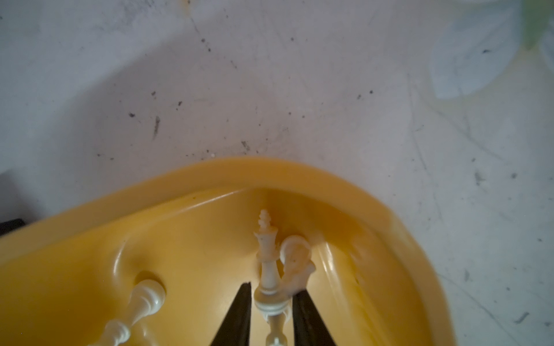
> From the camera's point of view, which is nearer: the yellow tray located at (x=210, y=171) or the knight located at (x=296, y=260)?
the yellow tray
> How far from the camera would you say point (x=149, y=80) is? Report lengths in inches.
about 4.0 inches
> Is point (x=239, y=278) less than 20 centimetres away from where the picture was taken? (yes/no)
yes
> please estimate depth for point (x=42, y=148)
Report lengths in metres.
about 0.111 metres
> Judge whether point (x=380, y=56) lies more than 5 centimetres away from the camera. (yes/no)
yes
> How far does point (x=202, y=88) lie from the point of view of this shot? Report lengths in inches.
about 3.9 inches
